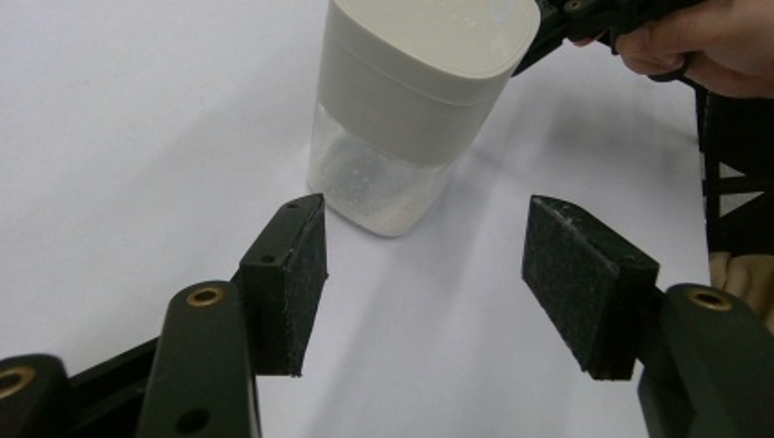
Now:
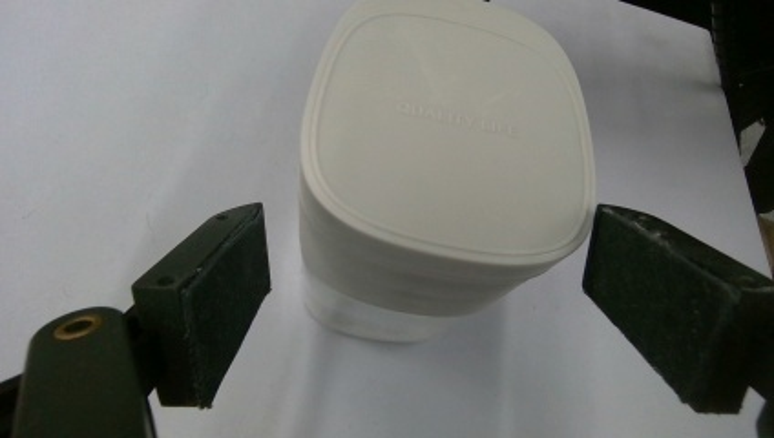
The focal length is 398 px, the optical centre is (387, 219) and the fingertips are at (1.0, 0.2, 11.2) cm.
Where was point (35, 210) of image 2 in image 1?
[125, 73]
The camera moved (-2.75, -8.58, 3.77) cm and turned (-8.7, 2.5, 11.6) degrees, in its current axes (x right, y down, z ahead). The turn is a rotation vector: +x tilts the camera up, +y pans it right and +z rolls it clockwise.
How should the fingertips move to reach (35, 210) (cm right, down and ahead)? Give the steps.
Match in image 1: (125, 73)
Lens distortion: small
Corrected for the turn = (125, 73) rotated by (8.7, -2.5, -11.6) degrees = (49, 59)
Disparity in y = 59 - 210 = -151 px
Pixels from centre = 59 - 219 = -160 px
Depth = (focal length * move down - pixels from centre * move ahead) / disparity = (398 * (-8.58) - (-160) * 3.77) / (-151) = (-3414.84 - (-603.2)) / (-151) = -2811.64 / (-151) = 18.6 cm
Right of the camera ~ -16.6 cm
Down from the camera ~ -0.4 cm
Offset = (right, down, depth) - fingertips = (-16.6, -0.4, 18.6) - (1.0, 0.2, 11.2) = (-17.6, -0.6, 7.4) cm
Between the fingers? no
